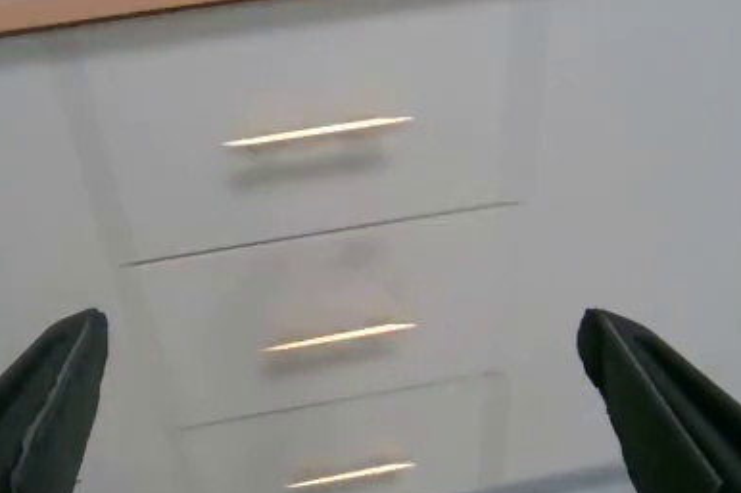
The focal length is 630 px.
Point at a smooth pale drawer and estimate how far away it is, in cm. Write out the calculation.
Position in the image: (208, 79)
Endpoints: (101, 146), (534, 81)
Size in the image = √((534 - 101)² + (146 - 81)²) = 438 px
Actual size ≈ 41.6 cm
Depth = focal length · actual size / size in the image = 630 · 41.6 / 438 = 59.8 cm
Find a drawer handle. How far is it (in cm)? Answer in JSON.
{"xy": [382, 121], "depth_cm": 59.9}
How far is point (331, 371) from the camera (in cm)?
76.4
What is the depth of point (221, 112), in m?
0.57
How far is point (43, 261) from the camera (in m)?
0.62
